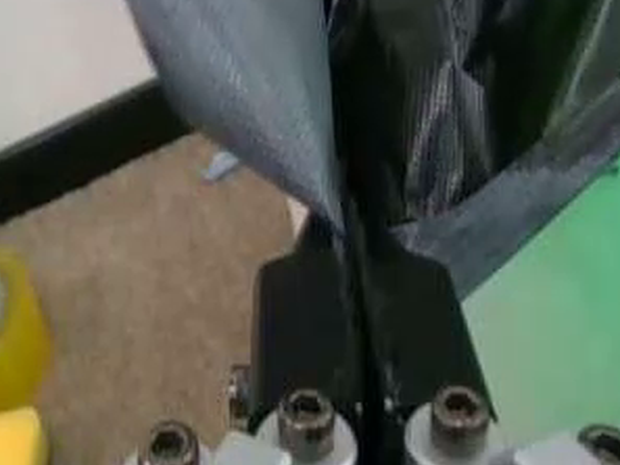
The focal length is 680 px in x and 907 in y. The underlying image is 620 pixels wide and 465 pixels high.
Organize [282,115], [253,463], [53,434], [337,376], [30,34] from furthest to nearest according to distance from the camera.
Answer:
[30,34]
[53,434]
[282,115]
[337,376]
[253,463]

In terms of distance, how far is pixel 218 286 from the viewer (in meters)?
0.513

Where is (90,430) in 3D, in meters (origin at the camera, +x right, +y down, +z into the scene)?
(-0.145, 0.099, 0.442)

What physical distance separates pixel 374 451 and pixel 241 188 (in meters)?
0.488

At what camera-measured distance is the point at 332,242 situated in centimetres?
12.7

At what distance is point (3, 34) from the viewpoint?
0.538 meters

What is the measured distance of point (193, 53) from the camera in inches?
5.09

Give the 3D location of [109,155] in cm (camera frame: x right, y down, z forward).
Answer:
(-18.3, -5.3, 61.3)

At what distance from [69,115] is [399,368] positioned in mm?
548

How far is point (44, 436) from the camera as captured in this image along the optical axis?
0.415 m

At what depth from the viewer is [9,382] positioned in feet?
1.469

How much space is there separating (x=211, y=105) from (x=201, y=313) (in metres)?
0.378

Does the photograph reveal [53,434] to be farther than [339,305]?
Yes

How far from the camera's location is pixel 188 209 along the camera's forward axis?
57.5 cm

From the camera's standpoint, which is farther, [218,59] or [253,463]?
[218,59]

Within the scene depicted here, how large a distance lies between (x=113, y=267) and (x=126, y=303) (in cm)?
3.8

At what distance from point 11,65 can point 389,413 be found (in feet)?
1.765

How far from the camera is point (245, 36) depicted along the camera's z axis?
12.8 cm

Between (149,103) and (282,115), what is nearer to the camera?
(282,115)

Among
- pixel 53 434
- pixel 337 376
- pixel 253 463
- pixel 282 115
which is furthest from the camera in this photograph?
pixel 53 434

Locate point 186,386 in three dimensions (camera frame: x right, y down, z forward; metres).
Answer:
(-0.083, 0.079, 0.456)

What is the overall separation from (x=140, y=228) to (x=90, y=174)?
8.1 centimetres

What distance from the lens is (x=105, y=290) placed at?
529 millimetres
